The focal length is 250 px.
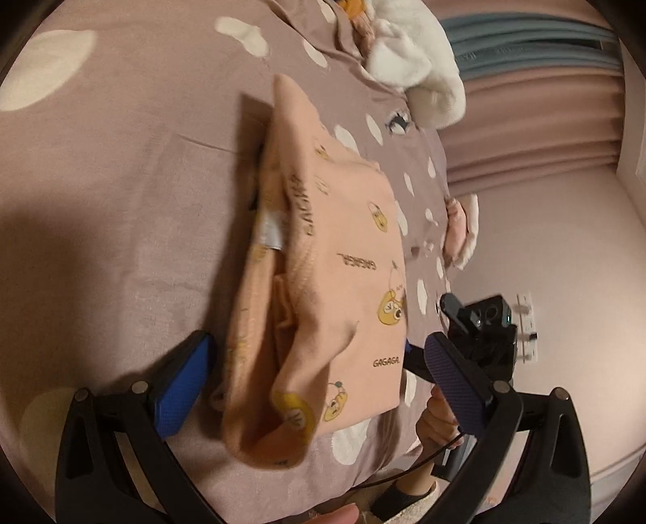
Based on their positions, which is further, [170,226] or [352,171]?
[352,171]

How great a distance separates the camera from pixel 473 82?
2.862ft

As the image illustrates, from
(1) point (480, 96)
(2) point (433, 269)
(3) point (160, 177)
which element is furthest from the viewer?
(1) point (480, 96)

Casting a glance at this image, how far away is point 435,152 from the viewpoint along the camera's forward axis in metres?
0.998

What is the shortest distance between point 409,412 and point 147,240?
0.394 metres

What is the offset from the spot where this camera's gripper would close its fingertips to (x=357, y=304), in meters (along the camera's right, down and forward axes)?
(0.019, -0.013, 0.006)

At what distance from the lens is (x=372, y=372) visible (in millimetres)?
151

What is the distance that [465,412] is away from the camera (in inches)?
2.56

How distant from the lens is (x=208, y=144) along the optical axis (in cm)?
11.5

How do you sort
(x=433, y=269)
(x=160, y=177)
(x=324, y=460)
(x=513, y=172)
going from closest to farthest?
(x=160, y=177) < (x=324, y=460) < (x=433, y=269) < (x=513, y=172)

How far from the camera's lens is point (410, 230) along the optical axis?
486 millimetres

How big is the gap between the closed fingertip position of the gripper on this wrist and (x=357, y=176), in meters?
0.112

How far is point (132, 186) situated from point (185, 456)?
119mm

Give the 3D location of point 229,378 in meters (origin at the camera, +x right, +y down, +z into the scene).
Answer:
(-0.038, 0.046, 0.087)

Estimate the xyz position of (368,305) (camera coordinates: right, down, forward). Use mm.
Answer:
(27, 25, 149)

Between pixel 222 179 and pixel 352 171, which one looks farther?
pixel 352 171

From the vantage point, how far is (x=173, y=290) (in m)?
0.090

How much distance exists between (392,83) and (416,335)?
1.721 ft

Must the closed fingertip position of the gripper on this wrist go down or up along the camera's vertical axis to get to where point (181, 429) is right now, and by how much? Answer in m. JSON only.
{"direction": "down", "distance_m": 0.036}

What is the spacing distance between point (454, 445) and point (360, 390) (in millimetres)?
134

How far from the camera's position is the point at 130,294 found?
0.073 m

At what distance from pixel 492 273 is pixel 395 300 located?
1.487 metres

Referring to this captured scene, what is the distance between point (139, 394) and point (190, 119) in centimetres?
13.2

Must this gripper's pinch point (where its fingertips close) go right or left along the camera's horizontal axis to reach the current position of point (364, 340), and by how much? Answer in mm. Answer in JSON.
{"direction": "right", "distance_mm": 25}

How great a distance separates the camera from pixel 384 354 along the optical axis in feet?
0.537

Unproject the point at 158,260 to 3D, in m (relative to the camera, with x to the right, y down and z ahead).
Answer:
(-0.068, -0.002, 0.086)

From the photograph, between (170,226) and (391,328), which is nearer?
(170,226)
